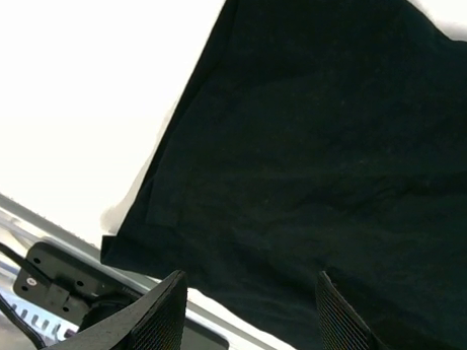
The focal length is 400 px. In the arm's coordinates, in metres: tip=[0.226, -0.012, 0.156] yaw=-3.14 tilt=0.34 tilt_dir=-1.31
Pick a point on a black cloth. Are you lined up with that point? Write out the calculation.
Black cloth: pixel (374, 149)
Spot straight below the gripper: (270, 153)
Gap right in the image ≈ 0.068 m
Gap up in the image ≈ 0.006 m
Image right, in the arm's axes = (cos(yaw), sin(yaw)) = (cos(-3.14), sin(-3.14)) = (-1.000, -0.002)
Image up, in the arm's axes = (-sin(yaw), cos(yaw)) = (0.002, -1.000)
Move = gap right × image right + gap up × image up = 0.068 × (-1.000, -0.002) + 0.006 × (0.002, -1.000) = (-0.068, -0.006) m
Target = tip + move = (0.226, -0.012) + (-0.068, -0.006) = (0.158, -0.018) m
Length of the move = √((-0.068)² + (-0.006)²) = 0.068 m
Lined up (within 0.02 m)? 0.068 ≥ 0.02, so no
